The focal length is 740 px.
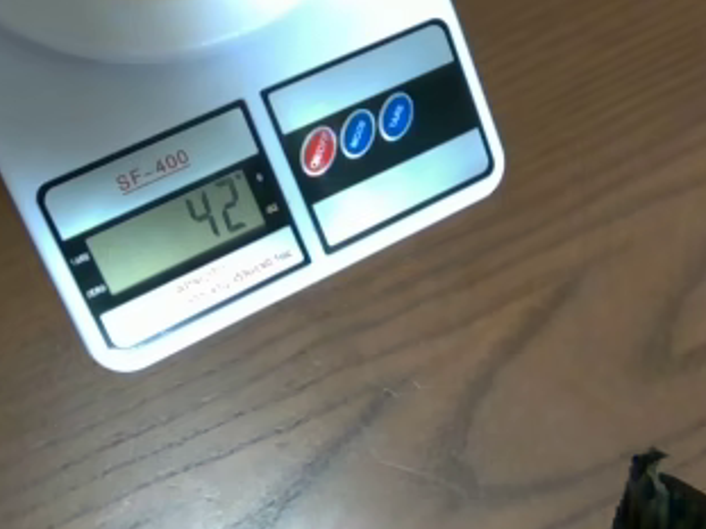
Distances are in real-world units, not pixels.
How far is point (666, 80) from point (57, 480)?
26.8cm

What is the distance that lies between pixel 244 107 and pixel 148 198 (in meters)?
0.040

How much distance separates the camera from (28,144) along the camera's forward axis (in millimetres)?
199

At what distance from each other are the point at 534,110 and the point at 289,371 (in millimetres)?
133

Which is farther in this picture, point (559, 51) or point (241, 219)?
point (559, 51)

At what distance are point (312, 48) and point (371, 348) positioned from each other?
4.03 inches

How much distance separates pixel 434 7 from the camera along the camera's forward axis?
0.243 metres

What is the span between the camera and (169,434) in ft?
0.770

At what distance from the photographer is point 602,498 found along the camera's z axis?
0.949 ft

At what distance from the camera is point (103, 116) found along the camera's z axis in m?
0.206

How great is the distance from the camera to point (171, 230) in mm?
217

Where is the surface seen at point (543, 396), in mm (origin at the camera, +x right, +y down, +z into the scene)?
(69, 49, 281)

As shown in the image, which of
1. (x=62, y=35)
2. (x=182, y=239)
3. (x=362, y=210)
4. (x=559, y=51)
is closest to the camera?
(x=62, y=35)

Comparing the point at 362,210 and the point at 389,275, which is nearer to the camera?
the point at 362,210

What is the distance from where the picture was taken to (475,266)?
272 millimetres

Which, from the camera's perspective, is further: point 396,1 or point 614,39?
point 614,39

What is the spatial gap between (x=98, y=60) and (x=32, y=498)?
13.5 cm

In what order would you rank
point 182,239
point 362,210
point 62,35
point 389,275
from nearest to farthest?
1. point 62,35
2. point 182,239
3. point 362,210
4. point 389,275

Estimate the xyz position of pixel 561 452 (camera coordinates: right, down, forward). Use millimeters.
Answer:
(77, 70, 283)

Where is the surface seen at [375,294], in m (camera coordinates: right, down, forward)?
(0.007, 0.010, 0.259)

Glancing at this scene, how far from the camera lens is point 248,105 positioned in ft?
0.726

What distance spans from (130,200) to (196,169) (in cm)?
2.2

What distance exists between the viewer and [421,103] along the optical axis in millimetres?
244
